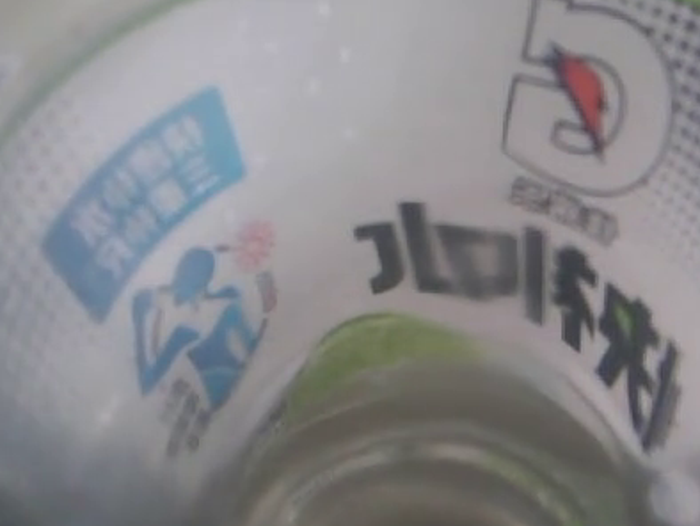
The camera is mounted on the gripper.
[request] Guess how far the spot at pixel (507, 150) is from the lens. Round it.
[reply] 0.28 meters.
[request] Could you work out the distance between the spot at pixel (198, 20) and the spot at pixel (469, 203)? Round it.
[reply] 0.12 meters or so.
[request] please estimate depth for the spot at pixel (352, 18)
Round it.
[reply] It's about 0.31 meters away.
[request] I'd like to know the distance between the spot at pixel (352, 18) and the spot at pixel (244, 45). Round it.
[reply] Just about 0.04 meters.
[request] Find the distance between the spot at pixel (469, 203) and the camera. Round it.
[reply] It's roughly 0.27 meters from the lens.
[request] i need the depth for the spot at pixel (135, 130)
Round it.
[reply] Estimated at 0.28 meters.
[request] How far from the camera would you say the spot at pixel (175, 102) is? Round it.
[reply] The depth is 0.29 meters.
